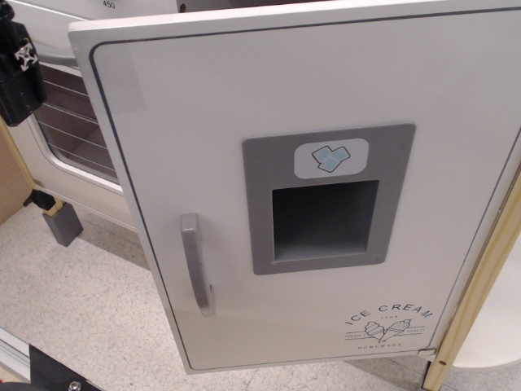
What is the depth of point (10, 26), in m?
0.225
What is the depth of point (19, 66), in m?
0.234
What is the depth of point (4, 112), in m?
0.259
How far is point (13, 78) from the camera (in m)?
0.246
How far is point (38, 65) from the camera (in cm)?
25.7
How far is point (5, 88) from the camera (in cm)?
24.2
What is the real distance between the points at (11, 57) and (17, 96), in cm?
3.4
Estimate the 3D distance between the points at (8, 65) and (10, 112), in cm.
2.7
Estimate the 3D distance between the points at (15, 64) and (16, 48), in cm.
0.8
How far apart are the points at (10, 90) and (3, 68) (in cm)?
2.0
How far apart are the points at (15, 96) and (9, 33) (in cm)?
4.3
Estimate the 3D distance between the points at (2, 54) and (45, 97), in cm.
4.2
